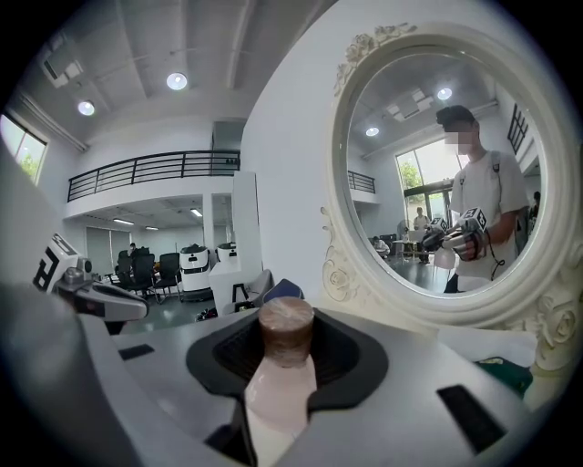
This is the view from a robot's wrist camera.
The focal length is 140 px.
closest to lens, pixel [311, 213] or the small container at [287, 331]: small container at [287, 331]
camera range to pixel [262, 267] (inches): 60
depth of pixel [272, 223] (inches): 40
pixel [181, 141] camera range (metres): 2.70
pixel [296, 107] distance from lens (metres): 0.54
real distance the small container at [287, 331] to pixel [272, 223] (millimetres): 974
